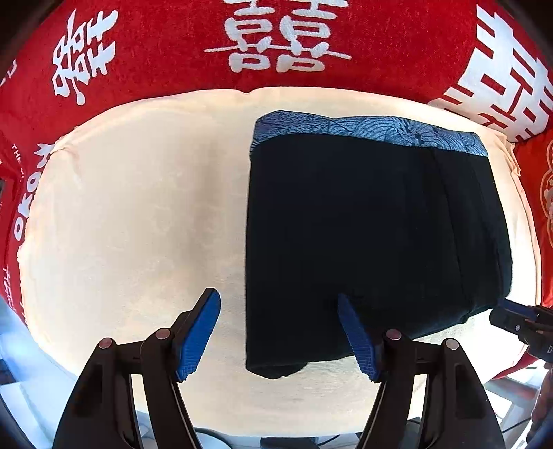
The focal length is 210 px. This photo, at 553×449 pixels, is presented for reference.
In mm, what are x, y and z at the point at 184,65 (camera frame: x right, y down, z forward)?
(-137, -247, 214)

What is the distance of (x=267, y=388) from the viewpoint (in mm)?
174

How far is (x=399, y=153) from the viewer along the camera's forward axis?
14.8 cm

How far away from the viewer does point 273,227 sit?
0.137 metres

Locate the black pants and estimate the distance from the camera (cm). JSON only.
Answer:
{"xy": [363, 235], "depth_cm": 13.1}

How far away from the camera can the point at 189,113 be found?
263 millimetres

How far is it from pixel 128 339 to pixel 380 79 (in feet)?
1.583

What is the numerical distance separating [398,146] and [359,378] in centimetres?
22.3

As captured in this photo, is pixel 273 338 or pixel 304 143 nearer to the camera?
pixel 273 338

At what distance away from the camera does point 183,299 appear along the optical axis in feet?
0.665

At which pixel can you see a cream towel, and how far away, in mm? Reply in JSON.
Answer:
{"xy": [138, 214], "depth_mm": 222}

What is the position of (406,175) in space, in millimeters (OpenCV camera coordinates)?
(102, -47, 142)

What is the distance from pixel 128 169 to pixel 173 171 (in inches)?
3.17

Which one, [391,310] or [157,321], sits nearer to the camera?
[391,310]

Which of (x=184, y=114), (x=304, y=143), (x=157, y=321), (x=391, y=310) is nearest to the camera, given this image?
(x=391, y=310)

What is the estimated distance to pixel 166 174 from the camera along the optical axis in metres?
0.237

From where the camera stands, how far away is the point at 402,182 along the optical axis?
0.461 feet

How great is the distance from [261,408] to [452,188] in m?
0.282

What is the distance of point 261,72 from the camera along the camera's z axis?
0.786 feet
